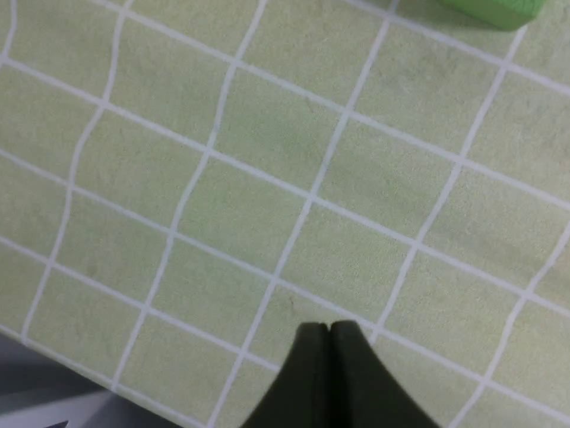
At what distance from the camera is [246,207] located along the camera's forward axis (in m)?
0.24

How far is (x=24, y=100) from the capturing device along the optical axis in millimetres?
247

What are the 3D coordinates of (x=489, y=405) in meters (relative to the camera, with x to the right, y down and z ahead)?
(0.090, 0.084, 0.233)

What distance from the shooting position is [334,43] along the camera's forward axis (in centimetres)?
22.0

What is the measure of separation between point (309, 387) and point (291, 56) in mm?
165

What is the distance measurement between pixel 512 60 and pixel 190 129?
5.29 inches

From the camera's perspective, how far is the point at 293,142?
0.23 metres

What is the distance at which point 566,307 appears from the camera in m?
0.22

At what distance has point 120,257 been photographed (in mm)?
252

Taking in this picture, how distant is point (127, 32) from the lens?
0.23 metres

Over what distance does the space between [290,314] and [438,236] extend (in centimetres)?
7.4

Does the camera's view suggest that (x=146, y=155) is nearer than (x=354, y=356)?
No

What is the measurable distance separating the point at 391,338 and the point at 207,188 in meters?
0.10

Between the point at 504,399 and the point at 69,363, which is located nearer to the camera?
the point at 504,399

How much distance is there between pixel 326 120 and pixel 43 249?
0.15 metres

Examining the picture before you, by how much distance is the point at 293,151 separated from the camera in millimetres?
229

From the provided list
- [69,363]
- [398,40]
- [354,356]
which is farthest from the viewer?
[69,363]

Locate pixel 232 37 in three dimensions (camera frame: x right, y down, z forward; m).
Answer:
(-0.022, -0.073, 0.226)

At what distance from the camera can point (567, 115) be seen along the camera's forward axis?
209 mm

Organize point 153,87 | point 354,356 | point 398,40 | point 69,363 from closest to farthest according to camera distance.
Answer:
point 354,356 → point 398,40 → point 153,87 → point 69,363

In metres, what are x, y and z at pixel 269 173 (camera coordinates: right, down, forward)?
(-0.006, -0.017, 0.233)

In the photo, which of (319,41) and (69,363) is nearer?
(319,41)

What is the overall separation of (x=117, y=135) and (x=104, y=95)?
0.71 inches
